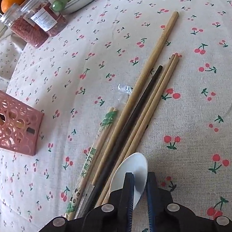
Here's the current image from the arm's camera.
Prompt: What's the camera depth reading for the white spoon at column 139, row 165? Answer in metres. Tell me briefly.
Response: It's roughly 0.111 meters from the lens.

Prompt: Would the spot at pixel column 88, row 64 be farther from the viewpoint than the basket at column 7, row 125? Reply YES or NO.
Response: YES

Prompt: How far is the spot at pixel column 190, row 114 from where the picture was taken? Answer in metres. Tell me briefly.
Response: Its depth is about 0.124 meters.

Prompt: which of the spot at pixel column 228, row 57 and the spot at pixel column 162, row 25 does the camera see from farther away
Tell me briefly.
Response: It's the spot at pixel column 162, row 25.

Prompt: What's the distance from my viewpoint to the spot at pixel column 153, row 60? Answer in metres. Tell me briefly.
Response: Maybe 0.162 meters.

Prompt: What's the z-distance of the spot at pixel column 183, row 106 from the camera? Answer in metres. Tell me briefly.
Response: It's 0.130 meters away.

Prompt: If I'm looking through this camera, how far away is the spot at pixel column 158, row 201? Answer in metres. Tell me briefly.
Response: Roughly 0.078 meters from the viewpoint.

